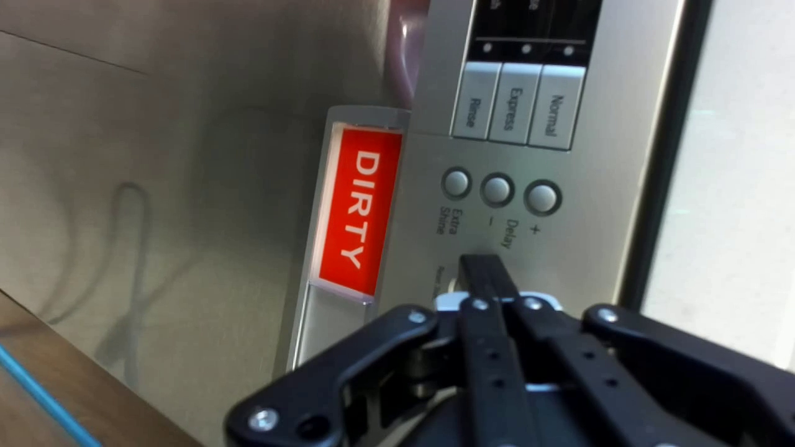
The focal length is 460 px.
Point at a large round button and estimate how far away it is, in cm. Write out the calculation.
Position in the image: (498, 187)
Edge pixels: (497, 174), (497, 207)
Apparent span = 207 − 174 = 33 px
Real span ≈ 1.2 cm
Distance = focal length × real span / apparent span = 460 × 1.2 / 33 = 16.7 cm
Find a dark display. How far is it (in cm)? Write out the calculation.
Position in the image: (539, 31)
Edge pixels: (473, 27), (594, 33)
Apparent span = √((594 − 473)² + (33 − 27)²) = 121 px
Real span ≈ 4.6 cm
Distance = focal length × real span / apparent span = 460 × 4.6 / 121 = 17.5 cm
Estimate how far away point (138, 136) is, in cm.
35.1
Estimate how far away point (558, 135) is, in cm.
16.6
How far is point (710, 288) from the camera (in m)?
0.148
